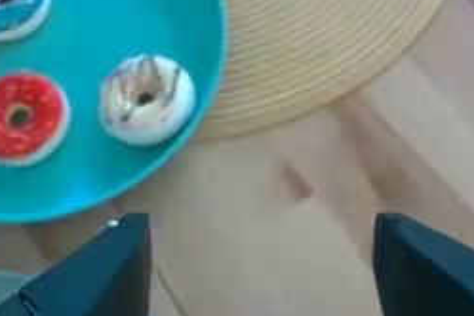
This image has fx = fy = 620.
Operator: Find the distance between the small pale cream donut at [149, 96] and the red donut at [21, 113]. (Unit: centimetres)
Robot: 6.8 cm
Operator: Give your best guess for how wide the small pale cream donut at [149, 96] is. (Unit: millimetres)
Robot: 48 mm
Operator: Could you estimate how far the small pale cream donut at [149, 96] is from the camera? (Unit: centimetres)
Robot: 30.8 cm
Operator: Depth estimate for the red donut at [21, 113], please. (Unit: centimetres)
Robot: 31.9 cm
